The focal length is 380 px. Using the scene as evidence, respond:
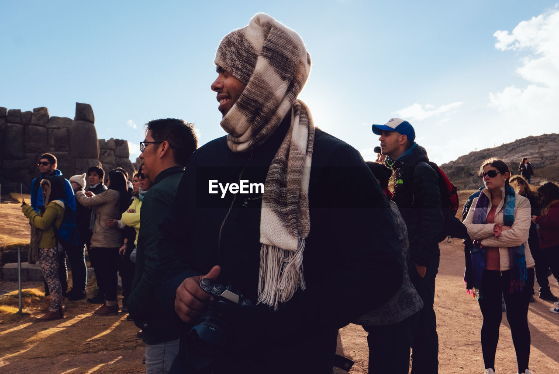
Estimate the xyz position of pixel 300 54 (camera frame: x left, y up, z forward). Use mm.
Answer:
(-80, 496, 1415)

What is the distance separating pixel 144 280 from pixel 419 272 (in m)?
2.17

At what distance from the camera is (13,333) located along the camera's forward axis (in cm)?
541

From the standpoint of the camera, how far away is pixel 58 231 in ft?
19.6

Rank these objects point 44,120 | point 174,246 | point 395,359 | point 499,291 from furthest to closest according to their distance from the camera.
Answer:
1. point 44,120
2. point 499,291
3. point 395,359
4. point 174,246

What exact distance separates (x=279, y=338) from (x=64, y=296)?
7431 millimetres

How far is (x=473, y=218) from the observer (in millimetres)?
4090

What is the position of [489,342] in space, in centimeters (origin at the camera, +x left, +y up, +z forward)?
(-203, -150, 365)

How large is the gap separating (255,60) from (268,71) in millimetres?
144

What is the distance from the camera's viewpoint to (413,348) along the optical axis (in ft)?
10.5

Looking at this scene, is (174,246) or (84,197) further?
(84,197)

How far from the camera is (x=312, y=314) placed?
1.13 meters

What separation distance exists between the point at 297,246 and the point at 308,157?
307 mm

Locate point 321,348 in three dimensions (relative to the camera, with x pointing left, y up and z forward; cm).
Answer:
(-14, -54, 126)

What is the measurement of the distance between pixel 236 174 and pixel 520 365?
381cm

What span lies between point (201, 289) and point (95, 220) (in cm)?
581

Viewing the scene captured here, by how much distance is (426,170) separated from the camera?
331cm

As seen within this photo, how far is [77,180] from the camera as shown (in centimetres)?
703

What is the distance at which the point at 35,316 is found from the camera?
246 inches

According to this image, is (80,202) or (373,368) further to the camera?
(80,202)

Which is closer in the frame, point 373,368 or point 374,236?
point 374,236

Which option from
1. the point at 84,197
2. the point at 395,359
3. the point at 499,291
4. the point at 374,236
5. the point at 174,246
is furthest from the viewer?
the point at 84,197

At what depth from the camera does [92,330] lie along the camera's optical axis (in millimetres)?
5523
